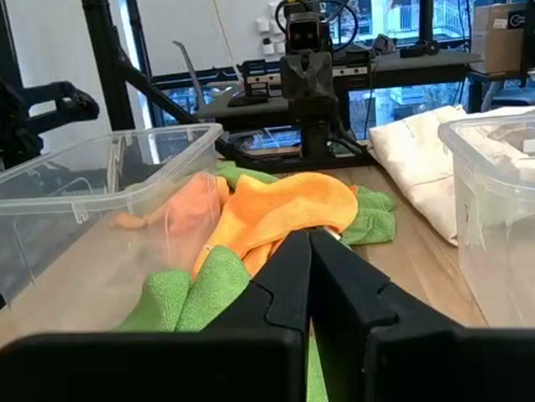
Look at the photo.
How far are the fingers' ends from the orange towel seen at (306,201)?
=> 39.4 cm.
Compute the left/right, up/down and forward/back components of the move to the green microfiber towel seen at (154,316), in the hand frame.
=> Left 9.1 cm, down 12.7 cm and forward 12.7 cm.
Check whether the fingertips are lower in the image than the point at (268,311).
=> No.
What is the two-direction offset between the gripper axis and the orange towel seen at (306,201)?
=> Right 3.0 cm and down 14.5 cm.
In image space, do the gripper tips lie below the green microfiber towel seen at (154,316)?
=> No.
